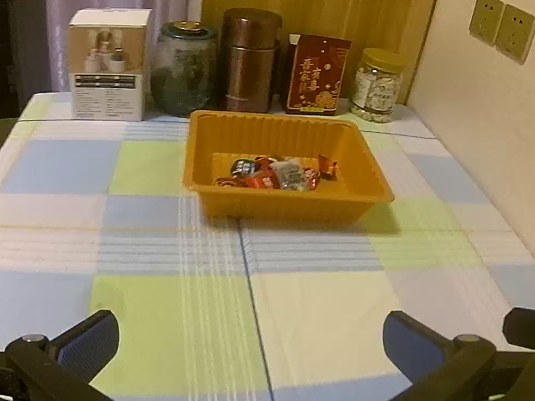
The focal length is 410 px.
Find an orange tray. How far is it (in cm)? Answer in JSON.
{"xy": [221, 137], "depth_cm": 64.0}
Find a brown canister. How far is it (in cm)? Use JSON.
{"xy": [248, 36], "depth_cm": 66.7}
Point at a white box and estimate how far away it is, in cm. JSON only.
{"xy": [106, 41], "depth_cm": 59.4}
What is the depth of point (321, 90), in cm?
76.1
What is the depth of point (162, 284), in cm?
43.7
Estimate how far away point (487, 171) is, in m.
0.661
